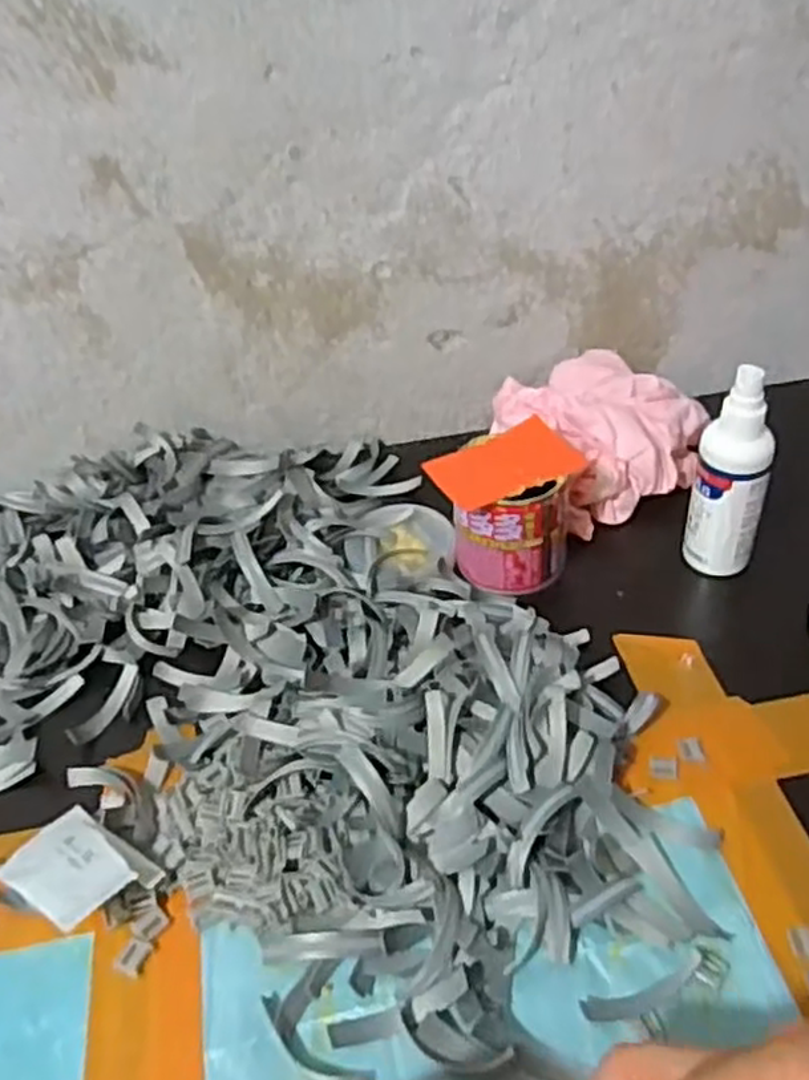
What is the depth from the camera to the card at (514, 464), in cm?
50.0
